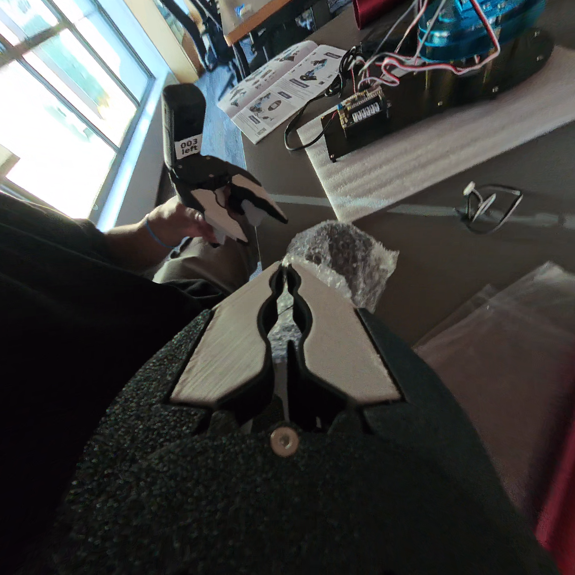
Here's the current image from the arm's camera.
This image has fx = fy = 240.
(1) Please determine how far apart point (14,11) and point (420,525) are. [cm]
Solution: Roughly 382.8 centimeters.
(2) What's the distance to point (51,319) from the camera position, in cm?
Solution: Roughly 24.4 centimeters.
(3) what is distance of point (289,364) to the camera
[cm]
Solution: It's about 24.1 centimeters away.
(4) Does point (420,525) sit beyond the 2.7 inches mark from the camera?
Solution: nope
